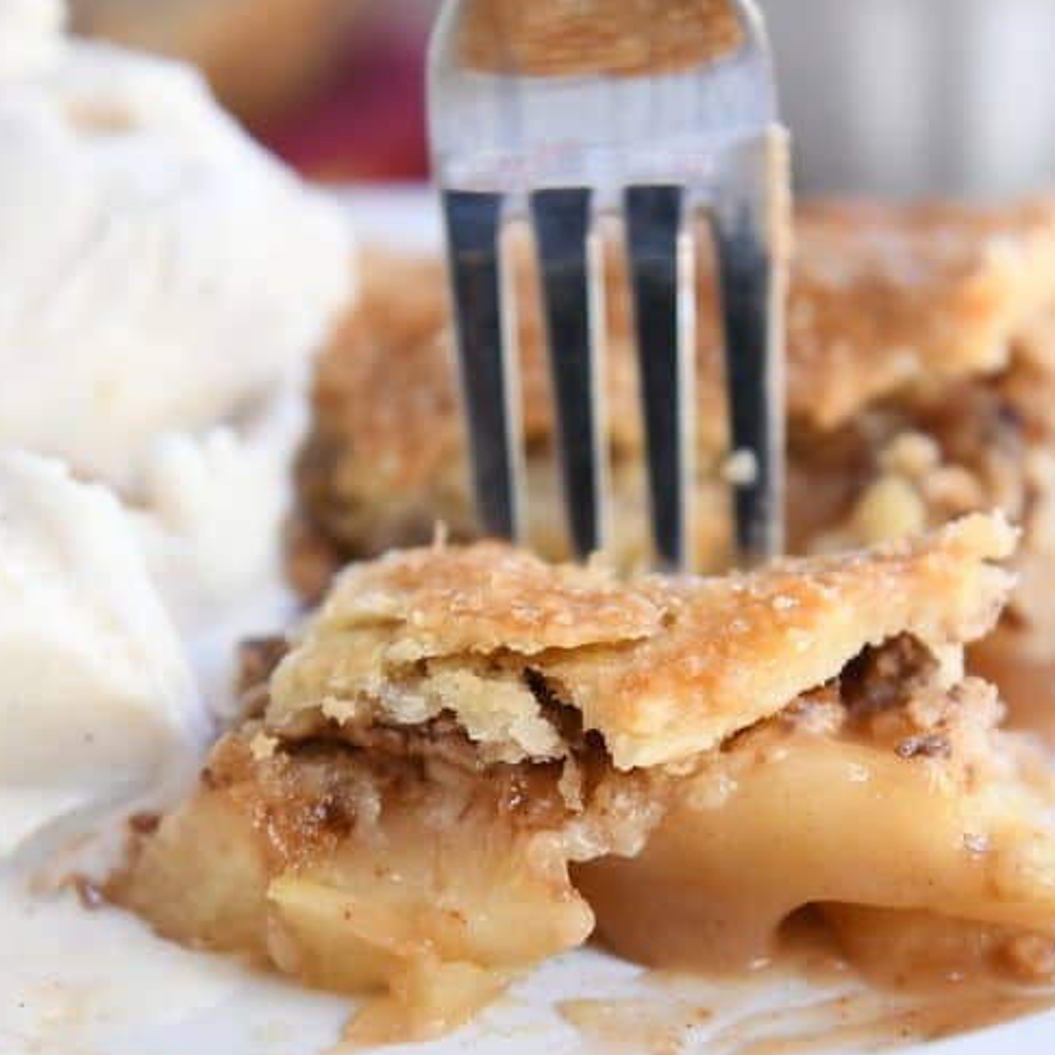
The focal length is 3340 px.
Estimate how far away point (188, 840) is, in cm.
21.5
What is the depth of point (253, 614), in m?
0.25
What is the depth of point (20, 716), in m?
0.22
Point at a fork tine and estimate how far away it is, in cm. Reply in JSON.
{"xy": [755, 342], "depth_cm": 24.3}
